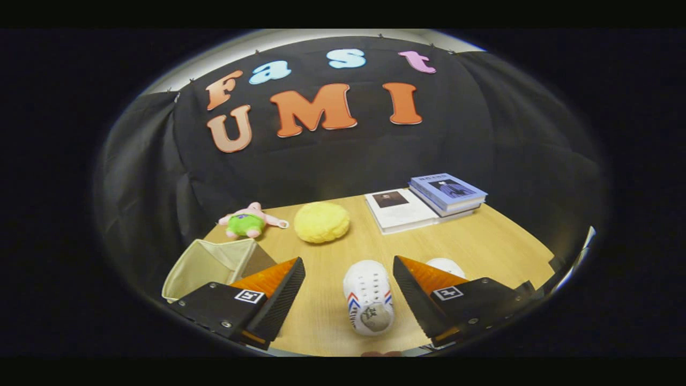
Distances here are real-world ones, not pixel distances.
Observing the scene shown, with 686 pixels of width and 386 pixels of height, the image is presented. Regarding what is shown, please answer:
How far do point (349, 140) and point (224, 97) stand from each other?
71.3 cm

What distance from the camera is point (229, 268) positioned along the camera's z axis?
369 mm

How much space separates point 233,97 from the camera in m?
0.56

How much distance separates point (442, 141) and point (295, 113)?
0.73 m

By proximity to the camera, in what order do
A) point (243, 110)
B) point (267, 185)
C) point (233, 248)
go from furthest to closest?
point (267, 185), point (243, 110), point (233, 248)

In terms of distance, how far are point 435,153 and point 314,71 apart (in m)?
0.74

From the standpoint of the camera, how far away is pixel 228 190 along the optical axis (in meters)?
0.82

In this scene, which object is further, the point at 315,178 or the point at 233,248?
the point at 315,178

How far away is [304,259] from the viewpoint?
0.43 metres

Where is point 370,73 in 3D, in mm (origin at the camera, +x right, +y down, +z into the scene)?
(90, -642, 577)

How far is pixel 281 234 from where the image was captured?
1.832 feet

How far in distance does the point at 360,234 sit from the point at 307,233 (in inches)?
6.26

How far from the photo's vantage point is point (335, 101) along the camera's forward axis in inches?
25.54

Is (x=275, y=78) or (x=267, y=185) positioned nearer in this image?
(x=275, y=78)

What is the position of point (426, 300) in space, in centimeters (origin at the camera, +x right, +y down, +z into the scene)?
(4.4, 6.6, 7.8)

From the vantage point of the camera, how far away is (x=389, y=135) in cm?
74.8

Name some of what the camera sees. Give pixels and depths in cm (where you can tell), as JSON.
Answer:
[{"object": "flat white book", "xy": [399, 210], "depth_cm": 56.6}, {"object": "wooden worktop", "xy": [322, 317], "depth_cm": 26.1}, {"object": "round yellow sponge-like ball", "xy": [322, 222], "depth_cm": 45.6}, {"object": "storage box", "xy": [206, 262]}, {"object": "white shoe", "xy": [368, 297]}]

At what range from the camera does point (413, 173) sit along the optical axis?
85.2 cm
